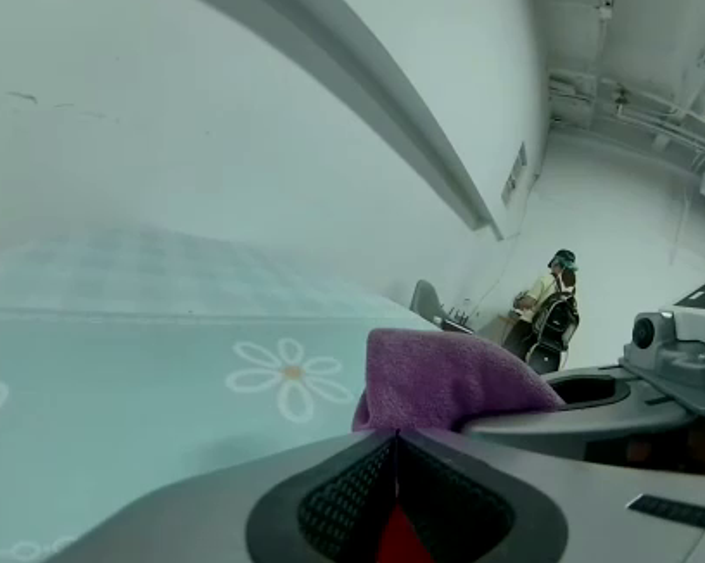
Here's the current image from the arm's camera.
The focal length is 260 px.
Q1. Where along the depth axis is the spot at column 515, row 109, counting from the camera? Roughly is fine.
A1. 144 cm, roughly.

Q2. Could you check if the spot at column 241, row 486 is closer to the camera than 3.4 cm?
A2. No.

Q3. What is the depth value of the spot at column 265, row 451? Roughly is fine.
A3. About 19 cm from the camera.

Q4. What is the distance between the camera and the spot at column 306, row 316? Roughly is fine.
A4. About 47 cm.

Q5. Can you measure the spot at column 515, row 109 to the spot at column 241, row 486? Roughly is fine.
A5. Just about 220 cm.

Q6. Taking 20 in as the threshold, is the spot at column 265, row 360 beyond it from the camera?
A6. No.

